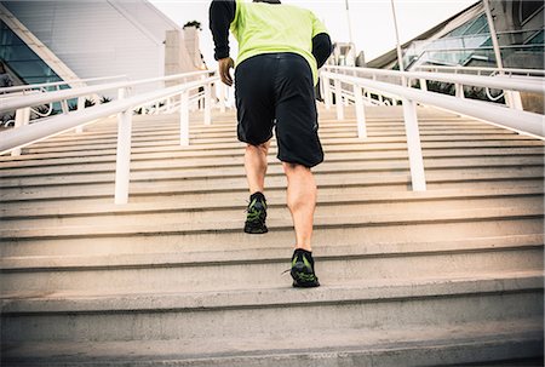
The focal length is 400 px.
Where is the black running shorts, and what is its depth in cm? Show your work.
Location: (279, 105)
Edge pixels: (257, 56), (305, 166)
Size in the image = √((305 - 257)² + (166 - 56)²) = 120 px
True size ≈ 50.7 cm
Depth = focal length × true size / size in the image = 400 × 50.7 / 120 = 169.0 cm
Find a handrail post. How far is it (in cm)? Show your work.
Location: (122, 156)
Edge pixels: (121, 204), (125, 110)
Size in the image = √((125 - 121)² + (204 - 110)²) = 94 px
True size ≈ 54.6 cm
Depth = focal length × true size / size in the image = 400 × 54.6 / 94 = 232.3 cm
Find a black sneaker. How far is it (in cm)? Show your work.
Location: (256, 214)
Edge pixels: (254, 233), (258, 193)
Size in the image = √((258 - 254)² + (233 - 193)²) = 40 px
True size ≈ 18.3 cm
Depth = focal length × true size / size in the image = 400 × 18.3 / 40 = 183.0 cm
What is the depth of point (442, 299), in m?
1.515
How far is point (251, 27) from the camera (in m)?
1.796
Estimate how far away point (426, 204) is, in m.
2.232
